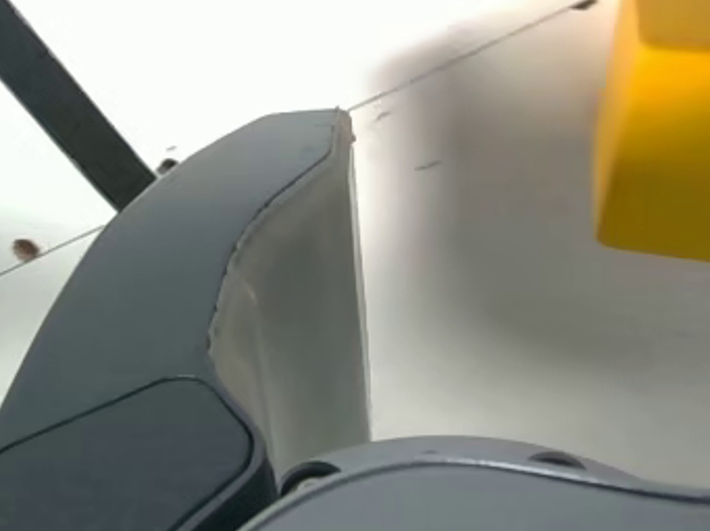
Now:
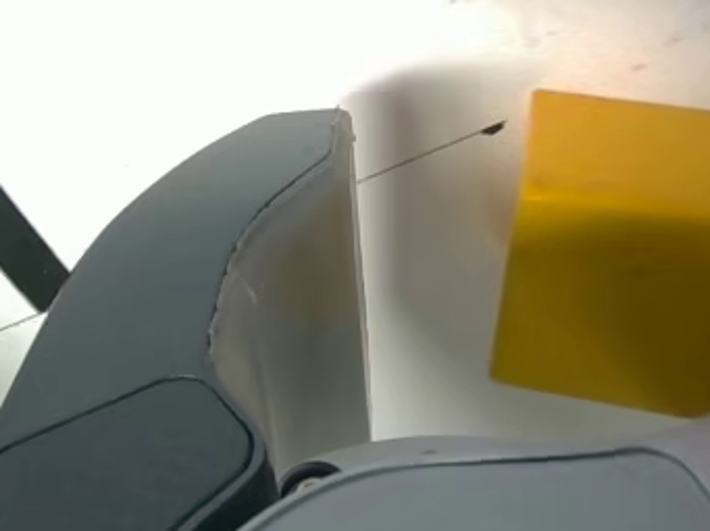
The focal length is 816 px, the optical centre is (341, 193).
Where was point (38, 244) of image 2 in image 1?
[121, 146]
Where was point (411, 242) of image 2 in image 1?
[498, 125]
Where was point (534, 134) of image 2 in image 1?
out of view
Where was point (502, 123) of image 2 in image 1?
out of view
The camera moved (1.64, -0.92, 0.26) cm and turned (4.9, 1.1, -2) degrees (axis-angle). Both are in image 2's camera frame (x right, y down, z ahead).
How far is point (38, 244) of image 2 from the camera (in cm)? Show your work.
Match in image 1: (121, 146)
Lens distortion: small
With the camera's turn undone = (121, 146) rotated by (-4.9, -1.1, 2) degrees = (105, 208)
Disparity in x = 105 - 38 = 67 px
Pixels from centre = 105 - 341 = -236 px
Depth = (focal length * move right - pixels from centre * move ahead) / disparity = (816 * 1.64 - (-236) * 0.26) / 67 = (1338.24 - (-61.36)) / 67 = 1399.6 / 67 = 20.9 cm
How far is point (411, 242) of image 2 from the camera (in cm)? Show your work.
Match in image 1: (498, 125)
Lens distortion: small
With the camera's turn undone = (498, 125) rotated by (-4.9, -1.1, 2) degrees = (482, 200)
Disparity in x = 482 - 411 = 71 px
Pixels from centre = 482 - 341 = 141 px
Depth = (focal length * move right - pixels from centre * move ahead) / disparity = (816 * 1.64 - 141 * 0.26) / 71 = (1338.24 - 36.66) / 71 = 1301.58 / 71 = 18.3 cm
